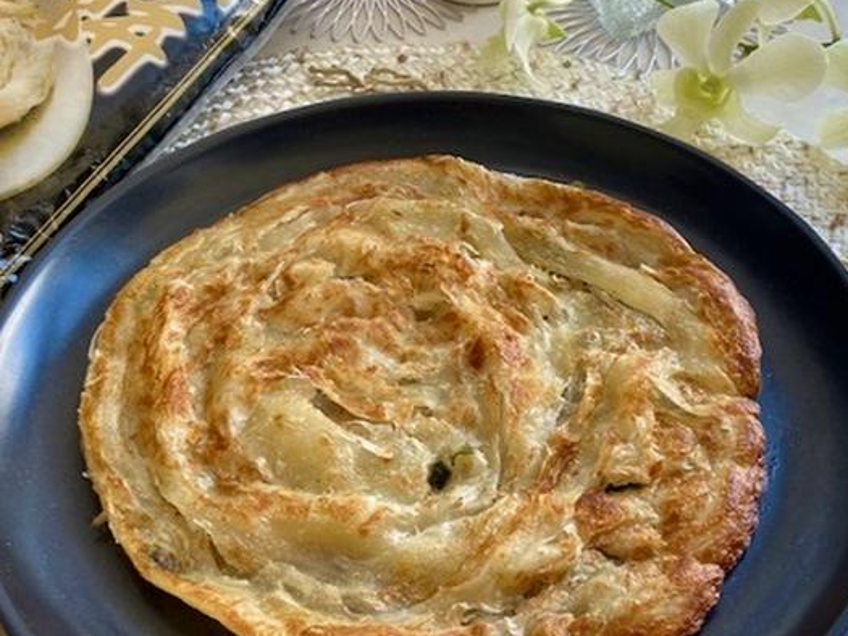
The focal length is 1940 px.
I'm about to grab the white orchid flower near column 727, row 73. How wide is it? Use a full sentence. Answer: The width across the white orchid flower near column 727, row 73 works out to 5.9 cm.
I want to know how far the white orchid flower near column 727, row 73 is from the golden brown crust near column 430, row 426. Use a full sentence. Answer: The straight-line distance between the white orchid flower near column 727, row 73 and the golden brown crust near column 430, row 426 is 18.7 cm.
